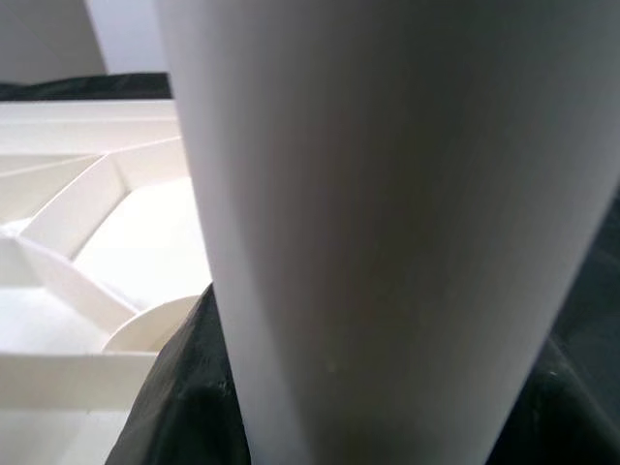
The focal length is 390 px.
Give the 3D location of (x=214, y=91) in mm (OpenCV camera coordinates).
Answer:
(-11, -15, 44)

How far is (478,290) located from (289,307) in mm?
25

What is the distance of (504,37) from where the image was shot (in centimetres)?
3.6

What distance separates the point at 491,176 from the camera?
0.140 feet

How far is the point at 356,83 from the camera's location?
1.55 inches

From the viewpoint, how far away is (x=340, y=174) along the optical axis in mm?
43

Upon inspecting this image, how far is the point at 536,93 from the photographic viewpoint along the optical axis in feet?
0.129

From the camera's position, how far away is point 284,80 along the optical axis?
0.040 metres

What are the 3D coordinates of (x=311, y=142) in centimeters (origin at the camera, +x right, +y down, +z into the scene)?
(0.0, -0.9, 4.2)

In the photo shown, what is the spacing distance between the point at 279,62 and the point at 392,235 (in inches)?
0.90

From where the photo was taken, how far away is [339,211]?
0.045 m

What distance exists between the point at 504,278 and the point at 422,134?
0.023 m

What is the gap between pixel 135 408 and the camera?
5.8 cm

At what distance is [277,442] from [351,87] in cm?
5.3

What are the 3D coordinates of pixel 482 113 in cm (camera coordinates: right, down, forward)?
(1.8, -1.2, 4.0)

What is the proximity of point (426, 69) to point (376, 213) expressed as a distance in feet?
0.052

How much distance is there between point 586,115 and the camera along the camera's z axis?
0.041 m
